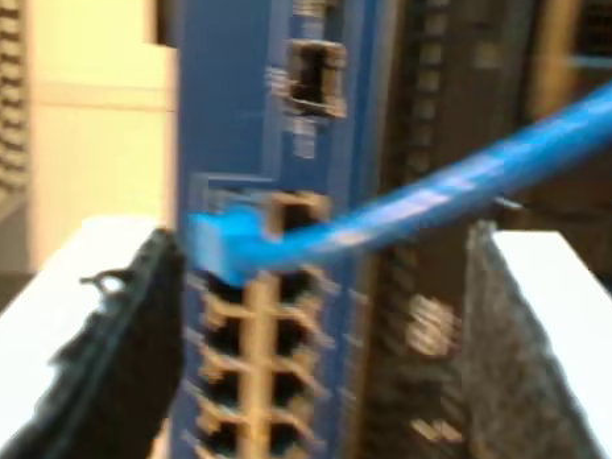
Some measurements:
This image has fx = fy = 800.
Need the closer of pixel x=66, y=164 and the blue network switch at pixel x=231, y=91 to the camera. The blue network switch at pixel x=231, y=91 is closest.
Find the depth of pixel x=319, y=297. Its depth is about 18.8 centimetres.
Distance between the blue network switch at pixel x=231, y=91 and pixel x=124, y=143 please approx 250.5 centimetres
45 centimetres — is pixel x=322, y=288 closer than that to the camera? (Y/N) Y
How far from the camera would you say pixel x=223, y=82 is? It's 17.3 centimetres away.
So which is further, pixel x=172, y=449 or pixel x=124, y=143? Pixel x=124, y=143, it's more distant.
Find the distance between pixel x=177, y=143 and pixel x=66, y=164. They're about 250.1 centimetres apart.
